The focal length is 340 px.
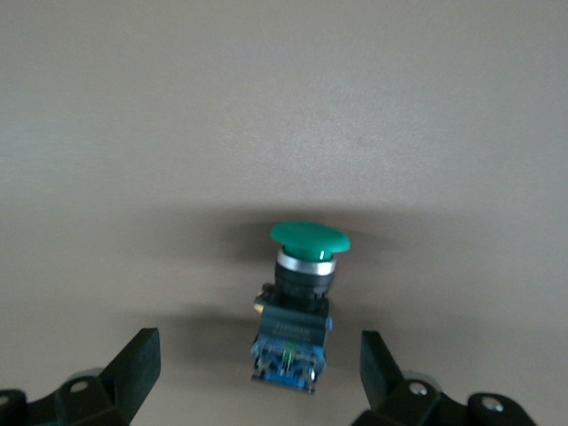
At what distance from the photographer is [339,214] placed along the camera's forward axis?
0.182 metres

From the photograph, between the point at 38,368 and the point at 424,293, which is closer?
the point at 424,293

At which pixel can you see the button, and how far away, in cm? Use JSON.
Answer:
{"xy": [297, 297], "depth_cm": 16.1}

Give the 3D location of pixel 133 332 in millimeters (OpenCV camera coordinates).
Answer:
(-89, 69, 199)

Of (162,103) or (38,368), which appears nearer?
(162,103)

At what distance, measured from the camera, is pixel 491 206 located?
0.173 m

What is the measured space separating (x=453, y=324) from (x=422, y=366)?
28mm

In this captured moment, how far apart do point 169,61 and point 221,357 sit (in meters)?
0.166

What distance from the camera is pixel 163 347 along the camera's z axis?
197 mm

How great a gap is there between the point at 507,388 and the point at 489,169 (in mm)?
116

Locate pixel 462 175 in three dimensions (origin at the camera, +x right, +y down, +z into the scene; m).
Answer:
(0.090, -0.020, 0.173)

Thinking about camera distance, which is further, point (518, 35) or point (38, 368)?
point (38, 368)

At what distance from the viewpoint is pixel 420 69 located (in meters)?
0.171

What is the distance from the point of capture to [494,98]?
0.554ft

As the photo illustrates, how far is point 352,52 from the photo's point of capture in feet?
0.571

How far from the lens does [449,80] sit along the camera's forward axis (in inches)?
6.71

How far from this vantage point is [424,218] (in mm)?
177

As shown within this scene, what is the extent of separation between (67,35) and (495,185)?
0.243 metres
